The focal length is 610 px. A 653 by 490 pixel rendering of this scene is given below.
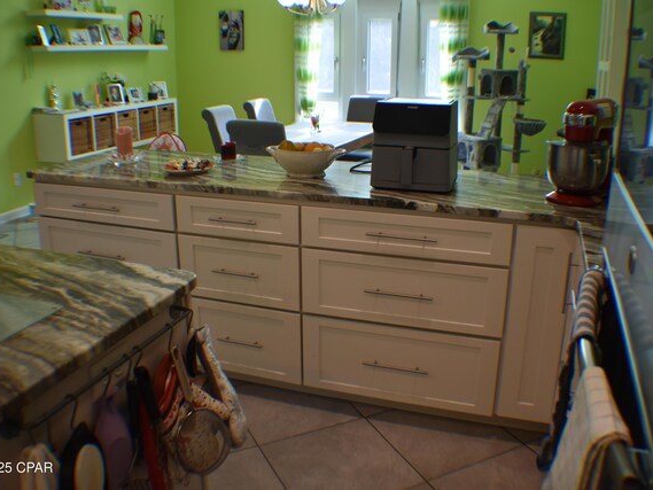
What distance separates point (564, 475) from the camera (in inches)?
32.1

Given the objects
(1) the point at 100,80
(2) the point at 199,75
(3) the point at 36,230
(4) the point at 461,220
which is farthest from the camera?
(2) the point at 199,75

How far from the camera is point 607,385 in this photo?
0.85 m

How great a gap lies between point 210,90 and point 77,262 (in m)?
6.10

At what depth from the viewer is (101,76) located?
613 centimetres

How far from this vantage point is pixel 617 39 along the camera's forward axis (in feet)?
14.3

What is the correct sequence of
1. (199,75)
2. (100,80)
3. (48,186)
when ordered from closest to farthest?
(48,186)
(100,80)
(199,75)

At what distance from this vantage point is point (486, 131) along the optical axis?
4.30 metres

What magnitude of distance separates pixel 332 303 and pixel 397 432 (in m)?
0.54

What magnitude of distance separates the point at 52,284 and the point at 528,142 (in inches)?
229

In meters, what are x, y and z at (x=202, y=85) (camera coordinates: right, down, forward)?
(-1.47, -1.89, 7.32)

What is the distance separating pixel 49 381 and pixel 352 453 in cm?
139

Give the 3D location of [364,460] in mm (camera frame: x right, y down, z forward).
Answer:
(134, 761, 2168)

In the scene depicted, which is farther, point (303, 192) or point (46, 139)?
point (46, 139)

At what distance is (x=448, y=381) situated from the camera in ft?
7.49

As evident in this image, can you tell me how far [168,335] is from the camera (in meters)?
1.44

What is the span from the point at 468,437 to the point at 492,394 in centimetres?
19

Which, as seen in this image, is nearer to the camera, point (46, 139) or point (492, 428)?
point (492, 428)

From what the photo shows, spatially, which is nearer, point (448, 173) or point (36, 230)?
point (448, 173)

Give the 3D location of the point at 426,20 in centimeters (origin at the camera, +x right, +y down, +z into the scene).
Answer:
(106, -239, 652)

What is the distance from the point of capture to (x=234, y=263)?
7.97 feet

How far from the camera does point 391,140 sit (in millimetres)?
2242

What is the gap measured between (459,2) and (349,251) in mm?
4799
